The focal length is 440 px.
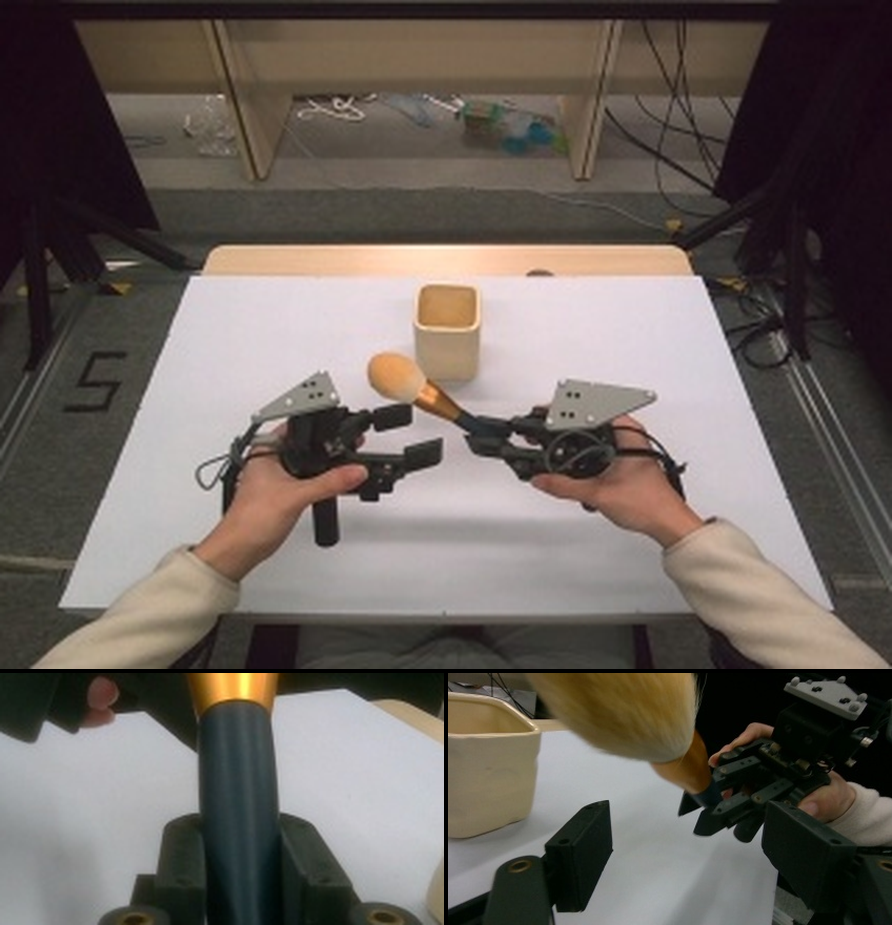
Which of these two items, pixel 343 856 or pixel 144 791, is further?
pixel 144 791

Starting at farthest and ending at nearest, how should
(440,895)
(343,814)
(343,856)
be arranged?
(343,814) → (343,856) → (440,895)

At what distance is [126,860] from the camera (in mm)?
302

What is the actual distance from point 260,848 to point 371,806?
322 millimetres

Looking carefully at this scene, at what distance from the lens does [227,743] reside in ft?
0.284

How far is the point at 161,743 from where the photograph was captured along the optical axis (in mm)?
456

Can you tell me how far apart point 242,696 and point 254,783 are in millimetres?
20

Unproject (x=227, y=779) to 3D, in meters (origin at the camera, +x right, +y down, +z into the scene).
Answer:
(0.001, -0.004, 0.083)

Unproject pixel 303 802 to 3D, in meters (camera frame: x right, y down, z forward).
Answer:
(0.068, 0.003, 0.378)

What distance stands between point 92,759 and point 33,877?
162 millimetres

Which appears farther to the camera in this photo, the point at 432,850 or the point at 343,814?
the point at 343,814

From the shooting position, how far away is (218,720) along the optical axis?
89mm

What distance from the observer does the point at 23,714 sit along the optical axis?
93 mm

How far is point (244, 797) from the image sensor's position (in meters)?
0.080

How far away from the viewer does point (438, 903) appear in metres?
0.262

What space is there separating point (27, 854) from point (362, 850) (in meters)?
0.240

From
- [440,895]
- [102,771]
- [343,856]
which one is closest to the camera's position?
[440,895]

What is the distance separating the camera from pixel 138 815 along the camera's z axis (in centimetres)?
34.6

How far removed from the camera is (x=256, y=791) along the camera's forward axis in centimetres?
8.1

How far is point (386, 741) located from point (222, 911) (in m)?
0.452

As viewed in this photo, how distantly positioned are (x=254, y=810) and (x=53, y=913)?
0.219 metres

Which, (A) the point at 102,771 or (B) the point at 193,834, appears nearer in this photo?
(B) the point at 193,834

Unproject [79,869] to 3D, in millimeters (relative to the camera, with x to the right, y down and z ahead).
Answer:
(-97, 48, 292)
